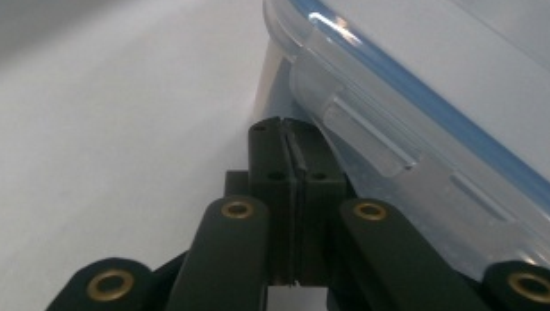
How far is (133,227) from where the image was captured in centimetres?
11.6

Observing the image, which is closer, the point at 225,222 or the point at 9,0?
the point at 225,222

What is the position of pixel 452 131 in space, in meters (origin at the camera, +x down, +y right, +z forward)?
(-0.005, 0.039, 0.087)

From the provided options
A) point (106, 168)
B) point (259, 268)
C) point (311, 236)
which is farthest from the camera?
point (106, 168)

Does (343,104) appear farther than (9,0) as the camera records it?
No

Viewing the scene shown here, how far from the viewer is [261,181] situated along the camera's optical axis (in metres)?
0.08

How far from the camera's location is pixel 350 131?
0.318ft

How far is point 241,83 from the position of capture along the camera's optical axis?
14.3cm

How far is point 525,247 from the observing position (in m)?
0.09

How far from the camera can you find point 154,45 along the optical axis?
0.14 m

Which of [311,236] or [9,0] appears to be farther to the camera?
[9,0]

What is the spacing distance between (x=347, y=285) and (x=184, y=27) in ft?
0.38

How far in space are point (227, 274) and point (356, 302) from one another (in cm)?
2.5

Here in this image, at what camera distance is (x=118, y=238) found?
114 mm

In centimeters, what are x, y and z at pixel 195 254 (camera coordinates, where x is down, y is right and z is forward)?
(1.7, -1.3, 6.4)

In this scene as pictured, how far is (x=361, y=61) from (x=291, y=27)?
19mm

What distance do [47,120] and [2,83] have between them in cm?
2.1

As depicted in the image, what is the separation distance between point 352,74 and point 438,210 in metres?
0.04

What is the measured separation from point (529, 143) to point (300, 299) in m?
0.11

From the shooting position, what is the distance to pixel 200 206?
0.12m

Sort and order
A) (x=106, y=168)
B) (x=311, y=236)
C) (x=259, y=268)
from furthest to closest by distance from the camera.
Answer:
(x=106, y=168), (x=311, y=236), (x=259, y=268)

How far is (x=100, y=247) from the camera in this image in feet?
0.37

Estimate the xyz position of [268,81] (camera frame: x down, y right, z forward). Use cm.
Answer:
(-2.3, -0.2, 12.4)
